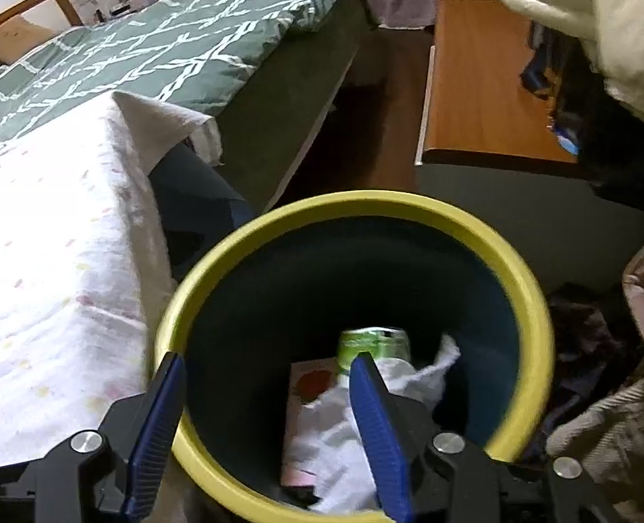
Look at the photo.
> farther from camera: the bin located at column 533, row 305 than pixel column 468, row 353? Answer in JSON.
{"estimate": false}
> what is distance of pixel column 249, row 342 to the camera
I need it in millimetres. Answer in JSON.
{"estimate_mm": 324}
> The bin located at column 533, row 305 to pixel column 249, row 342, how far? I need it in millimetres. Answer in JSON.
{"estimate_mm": 214}
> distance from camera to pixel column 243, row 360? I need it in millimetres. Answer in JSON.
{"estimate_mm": 319}
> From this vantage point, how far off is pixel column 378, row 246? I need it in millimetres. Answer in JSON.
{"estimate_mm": 317}
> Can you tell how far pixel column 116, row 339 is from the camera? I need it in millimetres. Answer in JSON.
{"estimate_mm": 209}
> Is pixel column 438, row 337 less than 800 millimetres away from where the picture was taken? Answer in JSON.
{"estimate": true}
